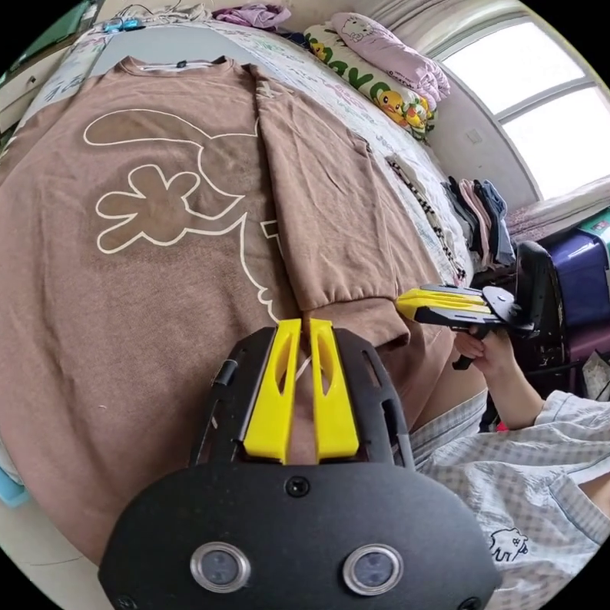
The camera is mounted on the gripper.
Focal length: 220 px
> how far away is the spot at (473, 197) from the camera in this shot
66.9 cm.
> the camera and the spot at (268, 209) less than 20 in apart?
Yes.
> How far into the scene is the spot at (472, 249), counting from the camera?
66.9 cm.
